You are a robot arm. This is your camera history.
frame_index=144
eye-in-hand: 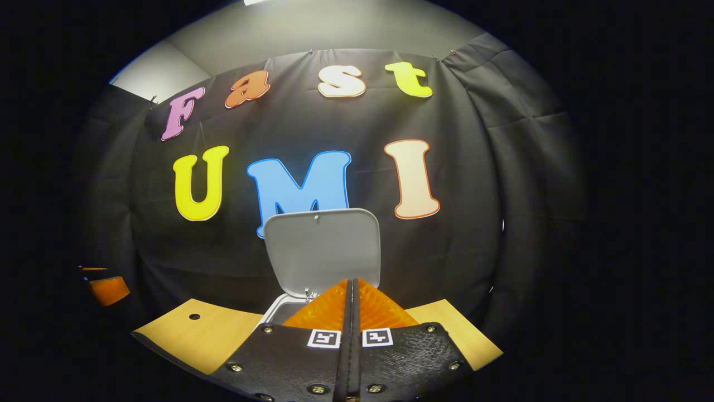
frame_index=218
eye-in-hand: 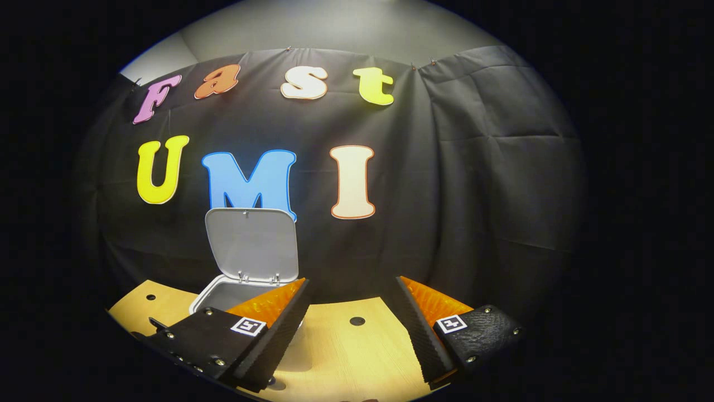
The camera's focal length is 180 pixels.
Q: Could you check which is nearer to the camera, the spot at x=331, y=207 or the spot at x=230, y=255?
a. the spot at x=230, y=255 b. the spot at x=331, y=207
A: a. the spot at x=230, y=255
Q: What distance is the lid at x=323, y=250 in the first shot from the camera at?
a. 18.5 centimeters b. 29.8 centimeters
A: b. 29.8 centimeters
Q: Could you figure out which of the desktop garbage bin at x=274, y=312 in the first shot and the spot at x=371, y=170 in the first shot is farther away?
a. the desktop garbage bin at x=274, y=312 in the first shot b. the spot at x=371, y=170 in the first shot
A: b. the spot at x=371, y=170 in the first shot
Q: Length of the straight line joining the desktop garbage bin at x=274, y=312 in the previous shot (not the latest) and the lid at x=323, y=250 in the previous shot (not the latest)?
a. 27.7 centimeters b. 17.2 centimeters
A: b. 17.2 centimeters
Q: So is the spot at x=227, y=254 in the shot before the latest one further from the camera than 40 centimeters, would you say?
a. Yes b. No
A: a. Yes
